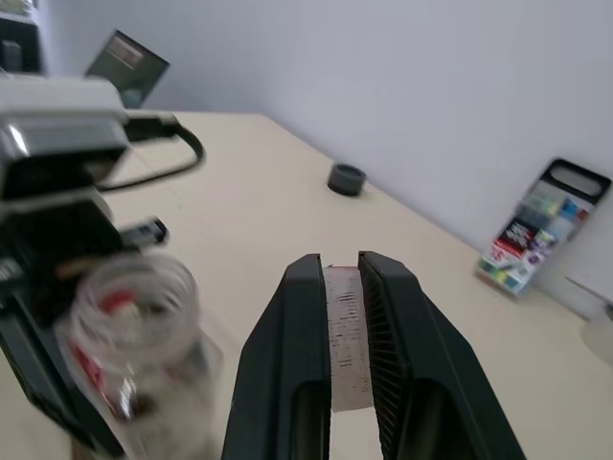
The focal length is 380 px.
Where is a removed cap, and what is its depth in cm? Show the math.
Location: (347, 180)
Edges: (330, 174), (362, 185)
Size in pixels = √((362 - 330)² + (185 - 174)²) = 34 px
True size ≈ 6.1 cm
Depth = focal length × true size / size in pixels = 380 × 6.1 / 34 = 68.2 cm
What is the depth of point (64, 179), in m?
0.147
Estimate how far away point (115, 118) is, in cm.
14.5
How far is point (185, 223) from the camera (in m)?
0.451
